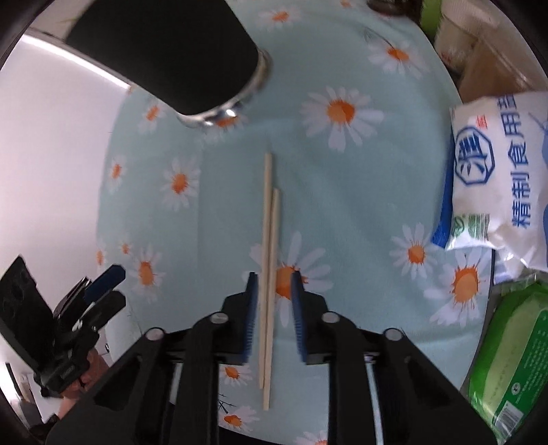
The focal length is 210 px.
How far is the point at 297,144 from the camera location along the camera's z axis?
147 millimetres

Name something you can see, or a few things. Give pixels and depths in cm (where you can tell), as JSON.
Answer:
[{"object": "black utensil holder", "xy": [178, 51]}, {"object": "daisy-print tabletop", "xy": [359, 192], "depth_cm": 13.0}]

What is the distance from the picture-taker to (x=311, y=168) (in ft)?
0.467

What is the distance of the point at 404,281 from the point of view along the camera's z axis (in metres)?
0.116

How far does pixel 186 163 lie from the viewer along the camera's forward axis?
182 millimetres

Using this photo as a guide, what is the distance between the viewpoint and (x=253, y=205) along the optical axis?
0.155 meters

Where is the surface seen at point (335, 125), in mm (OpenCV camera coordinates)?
(47, -75, 138)

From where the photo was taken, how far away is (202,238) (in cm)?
16.9

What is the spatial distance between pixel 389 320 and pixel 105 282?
0.240 metres

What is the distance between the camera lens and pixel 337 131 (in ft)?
0.450

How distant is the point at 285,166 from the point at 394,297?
0.393 ft

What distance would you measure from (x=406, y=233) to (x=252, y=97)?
6.54 inches

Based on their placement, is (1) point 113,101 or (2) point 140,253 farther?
(1) point 113,101

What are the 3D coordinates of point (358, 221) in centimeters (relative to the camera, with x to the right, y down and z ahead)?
(5.7, -0.3, 13.0)

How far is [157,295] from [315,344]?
184 millimetres

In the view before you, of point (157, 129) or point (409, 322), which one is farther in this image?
point (157, 129)

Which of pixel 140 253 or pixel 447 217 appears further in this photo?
pixel 140 253

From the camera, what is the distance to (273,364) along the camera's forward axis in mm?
142
